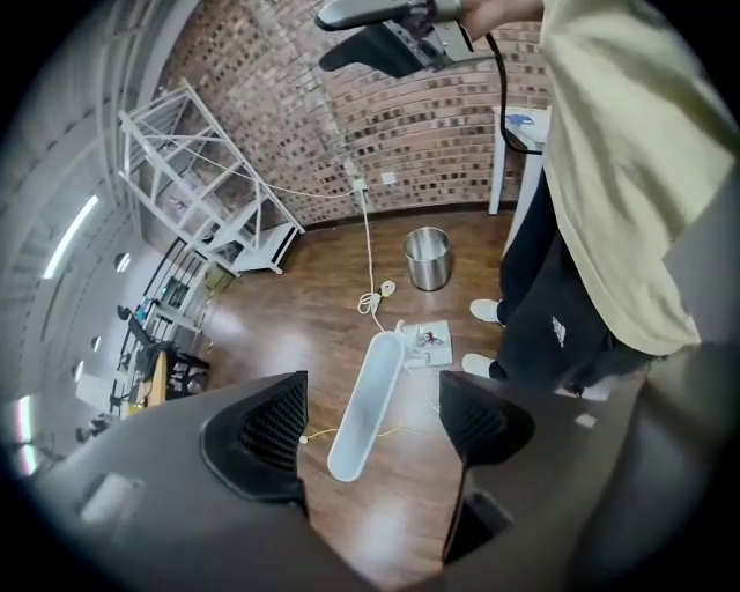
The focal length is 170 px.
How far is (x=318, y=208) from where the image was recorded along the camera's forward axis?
5.135 feet

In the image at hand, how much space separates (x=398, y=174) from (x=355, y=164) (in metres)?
0.32

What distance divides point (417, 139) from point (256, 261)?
182.1 centimetres

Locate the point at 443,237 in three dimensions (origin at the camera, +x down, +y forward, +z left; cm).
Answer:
(-27.4, 86.7, -35.6)

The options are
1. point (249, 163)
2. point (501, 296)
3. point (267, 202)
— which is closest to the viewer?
point (501, 296)

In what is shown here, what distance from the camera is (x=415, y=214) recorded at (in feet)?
4.55

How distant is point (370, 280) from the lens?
1203 millimetres

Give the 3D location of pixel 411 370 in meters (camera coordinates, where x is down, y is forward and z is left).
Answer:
(0.405, 0.823, -0.178)

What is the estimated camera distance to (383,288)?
3.629 ft

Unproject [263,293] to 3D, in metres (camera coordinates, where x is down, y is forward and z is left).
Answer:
(0.034, 1.603, 1.137)

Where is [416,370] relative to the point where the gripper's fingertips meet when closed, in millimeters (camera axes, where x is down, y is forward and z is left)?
(348, 704, -198)

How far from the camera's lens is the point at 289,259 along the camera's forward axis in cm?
172.1

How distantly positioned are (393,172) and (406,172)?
0.300 feet

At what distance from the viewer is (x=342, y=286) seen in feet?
4.14

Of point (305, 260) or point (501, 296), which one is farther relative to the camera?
point (305, 260)

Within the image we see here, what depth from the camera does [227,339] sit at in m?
1.47

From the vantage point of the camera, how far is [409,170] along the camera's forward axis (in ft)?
3.54

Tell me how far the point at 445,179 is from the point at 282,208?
5.002 feet

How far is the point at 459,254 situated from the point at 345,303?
0.82 metres

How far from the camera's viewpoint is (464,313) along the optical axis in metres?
0.88

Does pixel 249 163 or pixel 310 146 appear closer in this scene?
pixel 310 146

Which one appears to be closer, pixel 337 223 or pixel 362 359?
pixel 362 359

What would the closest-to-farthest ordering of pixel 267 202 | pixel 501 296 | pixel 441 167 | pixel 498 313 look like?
pixel 498 313 < pixel 501 296 < pixel 441 167 < pixel 267 202

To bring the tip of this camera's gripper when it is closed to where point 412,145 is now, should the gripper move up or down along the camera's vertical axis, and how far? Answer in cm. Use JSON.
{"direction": "up", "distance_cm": 97.4}

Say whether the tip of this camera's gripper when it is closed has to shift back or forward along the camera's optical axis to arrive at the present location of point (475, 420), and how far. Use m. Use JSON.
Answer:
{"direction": "back", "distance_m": 0.055}

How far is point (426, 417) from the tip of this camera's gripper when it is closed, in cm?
82.2

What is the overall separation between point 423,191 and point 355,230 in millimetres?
687
